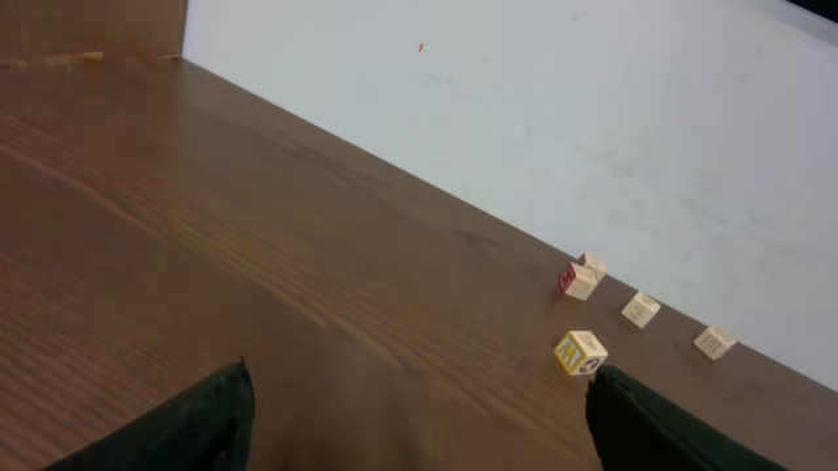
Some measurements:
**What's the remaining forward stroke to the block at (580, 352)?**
~23.4 cm

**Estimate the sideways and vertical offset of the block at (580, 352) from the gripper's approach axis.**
right: 14.6 cm and down: 19.7 cm

